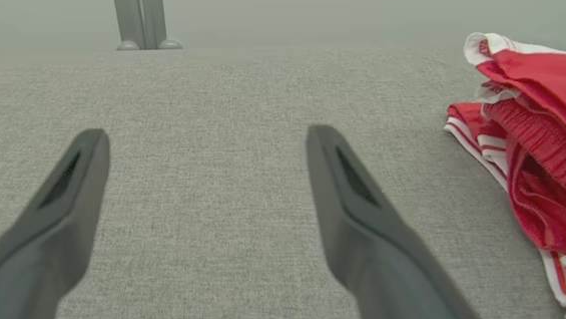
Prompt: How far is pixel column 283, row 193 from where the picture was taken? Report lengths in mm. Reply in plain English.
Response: Looks like 299 mm.

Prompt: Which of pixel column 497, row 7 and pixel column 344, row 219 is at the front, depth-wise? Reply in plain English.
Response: Should be pixel column 344, row 219.

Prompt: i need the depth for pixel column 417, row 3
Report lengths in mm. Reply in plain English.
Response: It's about 737 mm away.

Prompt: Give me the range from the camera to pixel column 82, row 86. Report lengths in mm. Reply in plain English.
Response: About 385 mm from the camera.

